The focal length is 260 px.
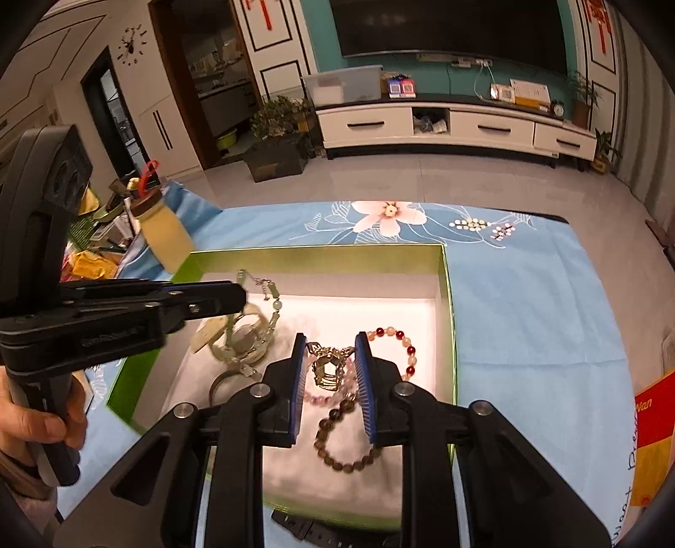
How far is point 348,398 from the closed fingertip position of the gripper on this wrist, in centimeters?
9.4

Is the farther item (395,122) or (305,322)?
(395,122)

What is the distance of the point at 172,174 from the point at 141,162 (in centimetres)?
94.8

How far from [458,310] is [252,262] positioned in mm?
216

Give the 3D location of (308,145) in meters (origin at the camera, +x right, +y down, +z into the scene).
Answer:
(-0.177, -0.918, 1.683)

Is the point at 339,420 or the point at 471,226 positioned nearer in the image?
the point at 339,420

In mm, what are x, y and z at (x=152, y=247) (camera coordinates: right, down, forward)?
(-297, -44, 349)

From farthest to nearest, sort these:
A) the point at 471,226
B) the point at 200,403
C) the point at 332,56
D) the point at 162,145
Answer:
the point at 162,145
the point at 332,56
the point at 471,226
the point at 200,403

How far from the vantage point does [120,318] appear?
7.2cm

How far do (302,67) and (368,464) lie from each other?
208.5 centimetres

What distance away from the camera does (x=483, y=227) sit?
1.025ft

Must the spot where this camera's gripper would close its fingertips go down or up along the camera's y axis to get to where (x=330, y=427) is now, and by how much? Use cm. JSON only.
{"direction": "down", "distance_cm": 8.6}

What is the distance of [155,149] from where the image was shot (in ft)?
7.100

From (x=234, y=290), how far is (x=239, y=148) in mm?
3014

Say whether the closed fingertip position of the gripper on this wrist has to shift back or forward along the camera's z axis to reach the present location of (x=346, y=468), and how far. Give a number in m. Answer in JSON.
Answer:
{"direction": "forward", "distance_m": 0.026}

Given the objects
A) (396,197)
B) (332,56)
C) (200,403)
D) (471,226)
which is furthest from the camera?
(332,56)

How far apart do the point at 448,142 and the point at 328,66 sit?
3.272 ft

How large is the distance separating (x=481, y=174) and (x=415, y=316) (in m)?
1.440

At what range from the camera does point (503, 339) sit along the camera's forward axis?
0.202 meters

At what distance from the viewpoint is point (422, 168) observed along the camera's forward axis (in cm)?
139.2

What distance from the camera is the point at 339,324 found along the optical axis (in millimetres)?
253

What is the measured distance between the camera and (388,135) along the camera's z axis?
4.743ft

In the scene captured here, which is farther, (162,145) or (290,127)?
(162,145)

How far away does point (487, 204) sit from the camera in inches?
42.22

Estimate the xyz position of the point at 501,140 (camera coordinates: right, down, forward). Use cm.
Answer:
(107.2, -85.7, 123.2)

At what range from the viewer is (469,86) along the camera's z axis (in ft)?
4.120

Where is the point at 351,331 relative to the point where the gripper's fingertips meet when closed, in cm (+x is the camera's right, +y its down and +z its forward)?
(1.6, 1.9, 11.5)
